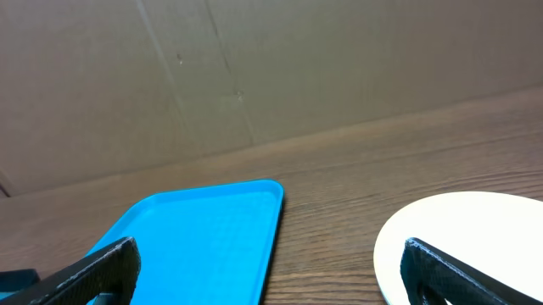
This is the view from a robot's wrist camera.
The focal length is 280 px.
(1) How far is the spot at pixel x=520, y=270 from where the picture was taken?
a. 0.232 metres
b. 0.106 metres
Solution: a
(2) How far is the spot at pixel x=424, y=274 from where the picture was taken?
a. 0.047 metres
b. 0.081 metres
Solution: b
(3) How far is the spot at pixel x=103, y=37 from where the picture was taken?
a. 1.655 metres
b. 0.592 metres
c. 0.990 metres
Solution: b
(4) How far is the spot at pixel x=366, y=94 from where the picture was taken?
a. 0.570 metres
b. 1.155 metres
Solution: a
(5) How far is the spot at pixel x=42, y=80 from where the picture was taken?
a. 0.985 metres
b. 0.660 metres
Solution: b
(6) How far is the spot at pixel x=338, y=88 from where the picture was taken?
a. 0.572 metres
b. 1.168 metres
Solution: a
